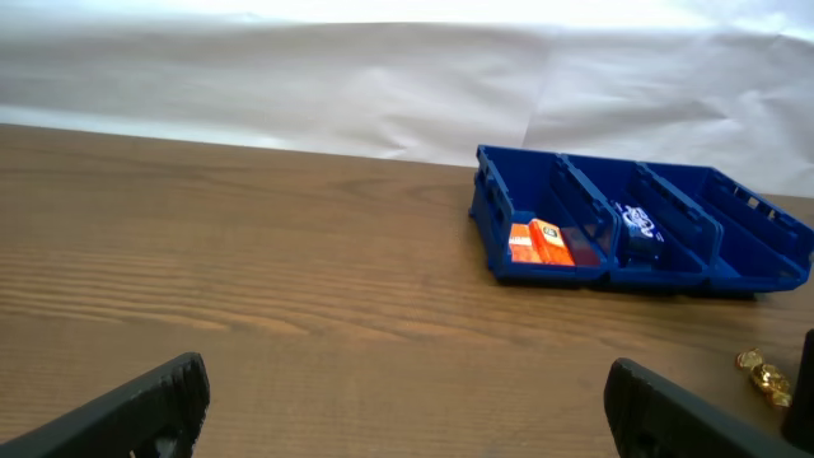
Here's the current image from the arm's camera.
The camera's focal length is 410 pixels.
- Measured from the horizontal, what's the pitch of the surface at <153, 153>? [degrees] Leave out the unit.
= 0
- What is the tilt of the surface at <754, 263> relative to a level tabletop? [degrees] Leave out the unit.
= 88
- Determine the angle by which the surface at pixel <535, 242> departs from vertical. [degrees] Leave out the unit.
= 76
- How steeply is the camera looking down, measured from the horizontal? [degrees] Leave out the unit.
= 33
